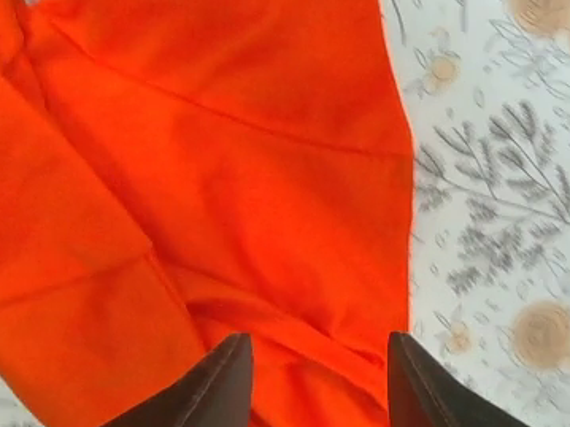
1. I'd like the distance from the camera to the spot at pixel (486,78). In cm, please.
The depth is 32.2cm.
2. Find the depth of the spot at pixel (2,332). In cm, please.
26.1cm or so.
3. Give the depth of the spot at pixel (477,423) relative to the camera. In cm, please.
Around 8.6cm.
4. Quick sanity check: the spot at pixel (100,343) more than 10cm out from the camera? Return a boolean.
True
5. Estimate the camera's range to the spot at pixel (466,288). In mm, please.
It's 330mm away.
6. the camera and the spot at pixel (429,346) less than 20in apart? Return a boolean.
True
